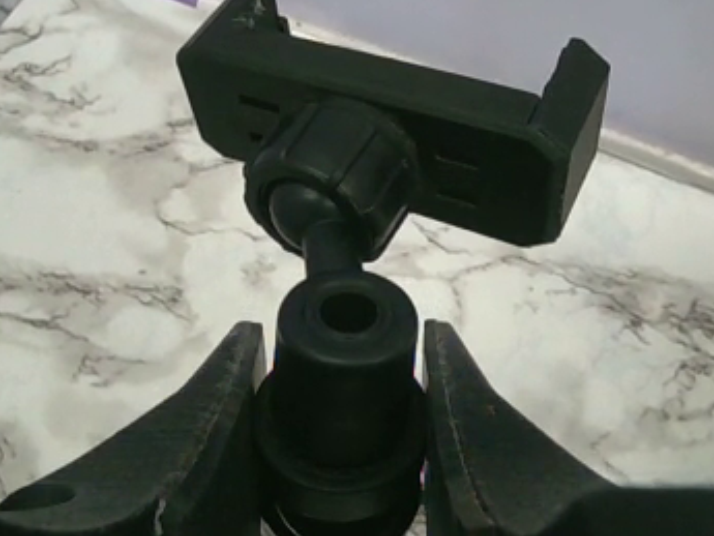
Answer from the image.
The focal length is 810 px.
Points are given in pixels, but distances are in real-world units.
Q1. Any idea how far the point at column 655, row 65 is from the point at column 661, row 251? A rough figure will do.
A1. 10 centimeters

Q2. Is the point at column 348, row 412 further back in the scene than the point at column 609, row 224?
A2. Nope

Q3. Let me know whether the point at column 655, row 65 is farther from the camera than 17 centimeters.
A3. Yep

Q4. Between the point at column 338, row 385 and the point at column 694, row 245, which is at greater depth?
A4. The point at column 694, row 245

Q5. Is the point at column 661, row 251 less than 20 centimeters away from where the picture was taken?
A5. Nope

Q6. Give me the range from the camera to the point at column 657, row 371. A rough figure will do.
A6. 38 centimeters

